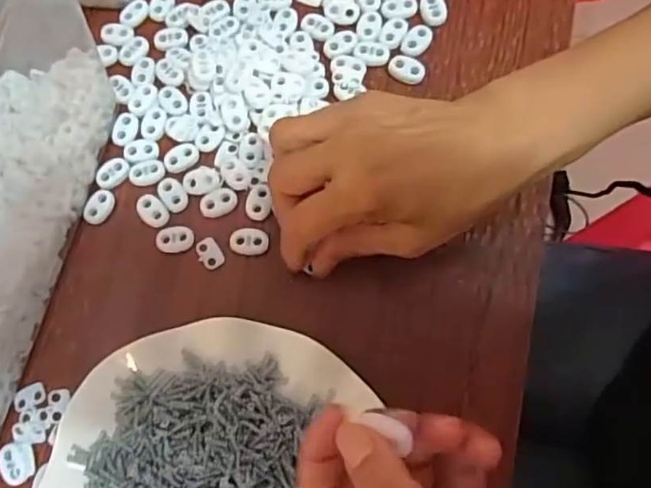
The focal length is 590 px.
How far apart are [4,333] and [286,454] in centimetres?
15.8

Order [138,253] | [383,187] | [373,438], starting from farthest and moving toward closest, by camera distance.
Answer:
[138,253], [383,187], [373,438]

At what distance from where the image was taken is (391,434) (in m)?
0.227

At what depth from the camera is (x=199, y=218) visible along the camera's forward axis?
0.349m

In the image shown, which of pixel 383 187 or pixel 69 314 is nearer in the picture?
pixel 383 187

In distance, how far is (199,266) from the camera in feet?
1.120

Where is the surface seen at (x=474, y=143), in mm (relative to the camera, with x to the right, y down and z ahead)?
(68, -47, 284)

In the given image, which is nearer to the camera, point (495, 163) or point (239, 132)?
point (495, 163)

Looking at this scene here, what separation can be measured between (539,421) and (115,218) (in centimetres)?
33.0

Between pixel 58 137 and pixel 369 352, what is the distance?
0.757 ft

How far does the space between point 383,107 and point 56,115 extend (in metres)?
0.206

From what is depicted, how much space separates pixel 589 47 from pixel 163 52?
9.85 inches

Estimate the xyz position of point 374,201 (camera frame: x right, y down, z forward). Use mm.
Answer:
(22, -20, 274)

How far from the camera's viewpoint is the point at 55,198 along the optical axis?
12.83 inches

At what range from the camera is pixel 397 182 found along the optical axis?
275mm

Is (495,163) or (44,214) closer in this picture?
(495,163)

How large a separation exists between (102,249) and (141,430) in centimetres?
11.6

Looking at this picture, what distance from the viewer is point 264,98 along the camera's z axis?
359 mm

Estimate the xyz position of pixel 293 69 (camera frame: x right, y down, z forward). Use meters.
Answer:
(-0.020, -0.109, 0.365)

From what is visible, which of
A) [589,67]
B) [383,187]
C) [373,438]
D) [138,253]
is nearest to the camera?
[373,438]

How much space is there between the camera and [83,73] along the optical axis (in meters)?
0.358

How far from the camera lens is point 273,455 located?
299mm

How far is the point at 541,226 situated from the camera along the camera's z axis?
0.354 meters
